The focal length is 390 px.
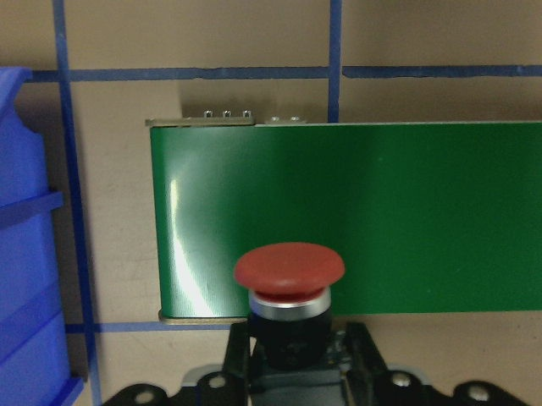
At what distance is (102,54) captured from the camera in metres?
0.342

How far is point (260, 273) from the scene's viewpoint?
0.141 m

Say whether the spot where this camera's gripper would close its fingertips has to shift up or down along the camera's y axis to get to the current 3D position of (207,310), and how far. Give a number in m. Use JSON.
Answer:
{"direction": "down", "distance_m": 0.028}

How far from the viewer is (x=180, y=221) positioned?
0.991ft

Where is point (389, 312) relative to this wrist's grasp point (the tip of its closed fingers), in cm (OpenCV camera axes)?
(8.1, 2.9, 15.5)

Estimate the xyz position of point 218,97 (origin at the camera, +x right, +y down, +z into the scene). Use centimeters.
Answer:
(-4.9, -9.6, 35.1)

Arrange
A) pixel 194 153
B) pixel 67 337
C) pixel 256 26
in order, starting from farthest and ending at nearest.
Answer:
pixel 67 337
pixel 256 26
pixel 194 153

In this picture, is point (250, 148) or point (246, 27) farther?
point (246, 27)

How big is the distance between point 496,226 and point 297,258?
0.226 meters

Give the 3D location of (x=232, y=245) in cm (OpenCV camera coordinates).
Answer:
(-3.2, 3.2, 30.6)

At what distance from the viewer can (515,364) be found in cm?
40.7

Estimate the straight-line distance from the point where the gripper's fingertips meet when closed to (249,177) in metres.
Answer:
0.160

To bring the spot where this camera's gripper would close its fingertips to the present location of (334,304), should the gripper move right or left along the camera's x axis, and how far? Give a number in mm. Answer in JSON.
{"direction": "right", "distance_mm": 36}

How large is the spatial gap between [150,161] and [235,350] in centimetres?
26.6

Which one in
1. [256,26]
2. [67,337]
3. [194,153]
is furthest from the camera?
[67,337]

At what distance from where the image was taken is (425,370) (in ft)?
1.336

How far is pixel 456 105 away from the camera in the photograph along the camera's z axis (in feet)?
1.162

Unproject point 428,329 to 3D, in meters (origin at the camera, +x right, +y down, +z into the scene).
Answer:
(0.157, 0.127, 0.398)

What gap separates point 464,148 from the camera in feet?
0.964

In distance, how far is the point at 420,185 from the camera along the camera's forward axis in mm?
298

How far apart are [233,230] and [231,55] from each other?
0.156m

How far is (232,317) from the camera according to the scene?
31.5 centimetres

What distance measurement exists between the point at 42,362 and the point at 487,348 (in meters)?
0.429

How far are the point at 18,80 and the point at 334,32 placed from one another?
0.256 metres

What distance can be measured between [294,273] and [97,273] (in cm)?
30.4
